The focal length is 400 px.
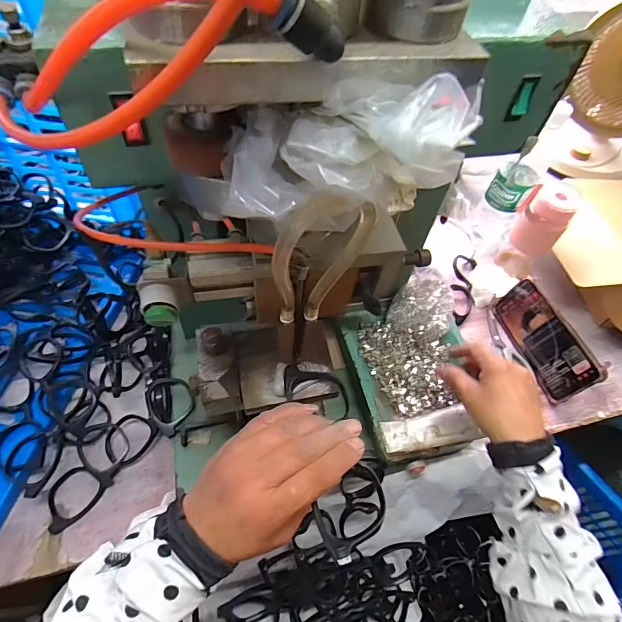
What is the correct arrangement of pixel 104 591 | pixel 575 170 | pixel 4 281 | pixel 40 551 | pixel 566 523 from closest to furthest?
pixel 104 591
pixel 566 523
pixel 40 551
pixel 4 281
pixel 575 170

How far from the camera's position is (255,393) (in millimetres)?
317

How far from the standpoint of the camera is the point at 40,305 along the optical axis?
52.1cm

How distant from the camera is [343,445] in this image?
0.883 ft

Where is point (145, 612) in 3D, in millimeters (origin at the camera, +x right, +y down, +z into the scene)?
(-103, 188, 248)

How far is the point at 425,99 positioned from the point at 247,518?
0.242 meters

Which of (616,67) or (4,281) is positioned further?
(616,67)

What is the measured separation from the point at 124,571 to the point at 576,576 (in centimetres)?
33.5

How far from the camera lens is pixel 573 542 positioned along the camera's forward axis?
12.86 inches

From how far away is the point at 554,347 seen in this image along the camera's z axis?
2.133ft

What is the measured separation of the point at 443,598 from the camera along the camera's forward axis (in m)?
0.747

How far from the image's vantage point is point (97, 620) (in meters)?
0.245

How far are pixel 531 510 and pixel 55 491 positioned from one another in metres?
0.466

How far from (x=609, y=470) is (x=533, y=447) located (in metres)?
1.289

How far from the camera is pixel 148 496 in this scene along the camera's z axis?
17.06 inches

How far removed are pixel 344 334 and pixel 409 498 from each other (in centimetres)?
21.1

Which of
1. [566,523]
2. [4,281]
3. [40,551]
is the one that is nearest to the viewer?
[566,523]

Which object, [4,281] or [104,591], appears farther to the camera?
[4,281]

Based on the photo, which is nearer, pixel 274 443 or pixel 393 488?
pixel 274 443

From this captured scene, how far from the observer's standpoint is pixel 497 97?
0.881ft

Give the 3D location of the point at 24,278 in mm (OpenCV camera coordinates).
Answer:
(-400, -45, 554)

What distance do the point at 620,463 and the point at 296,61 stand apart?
162.3 centimetres

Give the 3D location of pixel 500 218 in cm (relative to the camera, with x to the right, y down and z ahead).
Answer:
(33.6, -16.3, 70.6)
